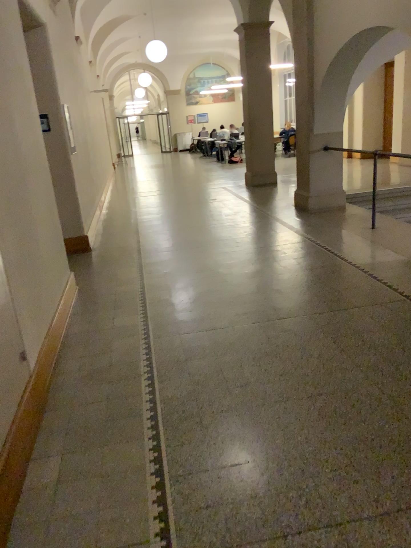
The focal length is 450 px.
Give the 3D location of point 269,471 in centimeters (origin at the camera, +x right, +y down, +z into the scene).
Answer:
(28, 89, 198)

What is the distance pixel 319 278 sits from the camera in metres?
4.20

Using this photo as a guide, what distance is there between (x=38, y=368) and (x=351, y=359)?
1915 mm

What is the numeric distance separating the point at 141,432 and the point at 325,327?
157 cm

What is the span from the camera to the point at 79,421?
245cm

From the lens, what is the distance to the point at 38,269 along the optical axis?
3010 millimetres

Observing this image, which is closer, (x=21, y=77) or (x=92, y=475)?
(x=92, y=475)

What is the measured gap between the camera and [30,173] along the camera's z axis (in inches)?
116

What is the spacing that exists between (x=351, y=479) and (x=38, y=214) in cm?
256

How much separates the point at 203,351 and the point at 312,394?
846 millimetres

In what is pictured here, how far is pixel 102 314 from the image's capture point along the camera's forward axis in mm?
3840

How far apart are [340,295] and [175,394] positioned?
1.80 meters

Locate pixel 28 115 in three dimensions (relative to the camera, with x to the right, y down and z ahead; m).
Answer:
(-1.14, -0.98, 2.91)

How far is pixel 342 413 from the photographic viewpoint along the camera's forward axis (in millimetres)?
2322

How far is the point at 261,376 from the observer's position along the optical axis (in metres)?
2.71

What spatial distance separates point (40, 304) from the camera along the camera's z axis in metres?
3.00

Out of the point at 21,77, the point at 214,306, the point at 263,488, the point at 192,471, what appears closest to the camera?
the point at 263,488

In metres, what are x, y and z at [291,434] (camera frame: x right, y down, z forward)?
(0.42, 0.81, 2.20)

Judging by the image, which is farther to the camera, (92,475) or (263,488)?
(92,475)

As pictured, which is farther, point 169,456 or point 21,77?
point 21,77

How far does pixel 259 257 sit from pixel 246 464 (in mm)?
3145

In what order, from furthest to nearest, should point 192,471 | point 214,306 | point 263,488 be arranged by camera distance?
point 214,306 > point 192,471 > point 263,488

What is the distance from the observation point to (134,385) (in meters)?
2.76
